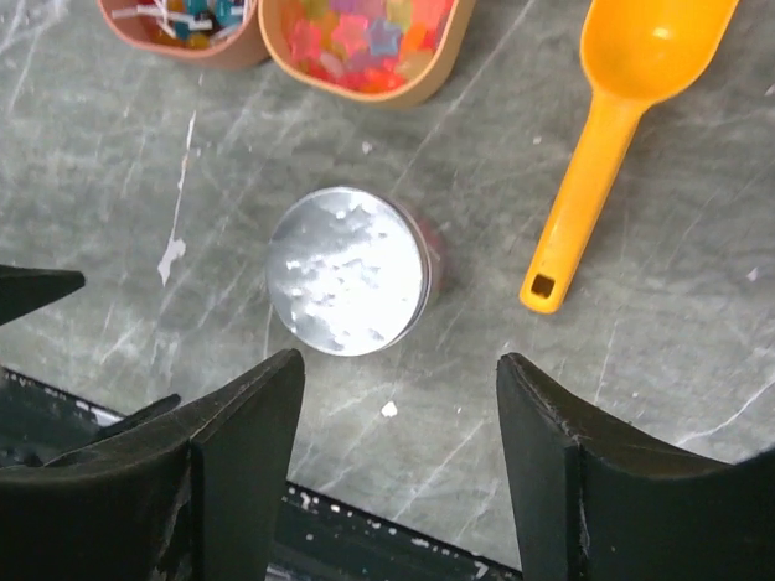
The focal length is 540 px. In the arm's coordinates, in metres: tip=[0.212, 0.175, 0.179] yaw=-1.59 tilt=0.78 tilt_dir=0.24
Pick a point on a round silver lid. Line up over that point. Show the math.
Round silver lid: at (346, 275)
Going straight down, the gripper lands at: (485, 292)
Error right in the picture ≈ -0.058 m
Error up in the picture ≈ 0.014 m
Picture right, in the arm's axes = (cos(yaw), sin(yaw)) = (cos(-1.59), sin(-1.59)) = (-0.019, -1.000)
Picture up, in the arm's axes = (-sin(yaw), cos(yaw)) = (1.000, -0.019)
Move = error right * picture right + error up * picture up = -0.058 * (-0.019, -1.000) + 0.014 * (1.000, -0.019) = (0.015, 0.058) m
Goal = tip + move = (0.212, 0.175) + (0.015, 0.058) = (0.227, 0.233) m
Length of the move = sqrt(0.015^2 + 0.058^2) = 0.060 m
Lined up before the move (within 0.02 m)? 0.060 >= 0.02, so no
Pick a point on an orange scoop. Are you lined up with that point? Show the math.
Orange scoop: at (649, 37)
Going straight down, the gripper lands at: (485, 292)
Error right in the picture ≈ 0.081 m
Error up in the picture ≈ 0.130 m
Picture right, in the arm's axes = (cos(yaw), sin(yaw)) = (cos(-1.59), sin(-1.59)) = (-0.019, -1.000)
Picture up, in the arm's axes = (-sin(yaw), cos(yaw)) = (1.000, -0.019)
Move = error right * picture right + error up * picture up = 0.081 * (-0.019, -1.000) + 0.130 * (1.000, -0.019) = (0.128, -0.083) m
Goal = tip + move = (0.212, 0.175) + (0.128, -0.083) = (0.340, 0.092) m
Length of the move = sqrt(0.128^2 + (-0.083)^2) = 0.153 m
Lined up (within 0.02 m)? 0.153 >= 0.02, so no
